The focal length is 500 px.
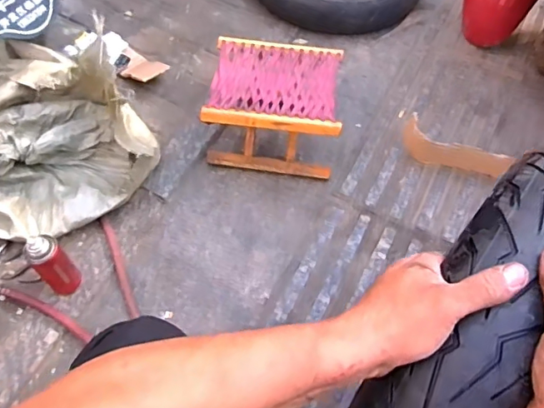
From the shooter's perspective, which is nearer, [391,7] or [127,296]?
[127,296]

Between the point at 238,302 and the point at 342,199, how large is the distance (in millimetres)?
335

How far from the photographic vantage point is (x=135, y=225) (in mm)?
1095

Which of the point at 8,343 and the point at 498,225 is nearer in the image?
the point at 498,225

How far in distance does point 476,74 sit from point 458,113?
17.8 cm

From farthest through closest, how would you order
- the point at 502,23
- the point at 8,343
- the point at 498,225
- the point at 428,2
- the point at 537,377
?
the point at 428,2 → the point at 502,23 → the point at 8,343 → the point at 498,225 → the point at 537,377

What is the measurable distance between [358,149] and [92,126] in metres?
0.63

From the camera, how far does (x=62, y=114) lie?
1.11 meters

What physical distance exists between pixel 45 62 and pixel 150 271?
1.734ft

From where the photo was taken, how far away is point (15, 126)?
109.2 cm

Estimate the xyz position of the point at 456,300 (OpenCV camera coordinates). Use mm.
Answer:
(137, 70, 377)

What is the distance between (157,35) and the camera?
1.42m

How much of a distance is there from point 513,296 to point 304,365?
17.0 cm

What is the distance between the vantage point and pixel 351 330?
39.2cm

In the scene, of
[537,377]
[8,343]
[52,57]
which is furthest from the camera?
[52,57]

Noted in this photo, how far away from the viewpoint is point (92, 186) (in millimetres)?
1100

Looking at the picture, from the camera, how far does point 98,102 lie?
1.13 meters

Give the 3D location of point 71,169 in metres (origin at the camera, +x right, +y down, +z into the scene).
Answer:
(-0.453, -0.081, 1.123)

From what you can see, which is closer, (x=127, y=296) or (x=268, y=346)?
(x=268, y=346)

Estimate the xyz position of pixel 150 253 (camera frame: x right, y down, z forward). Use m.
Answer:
(-0.258, 0.102, 1.068)

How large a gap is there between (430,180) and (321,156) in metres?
0.27

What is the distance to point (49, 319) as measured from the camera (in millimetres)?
994

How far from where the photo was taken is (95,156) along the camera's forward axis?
1129mm
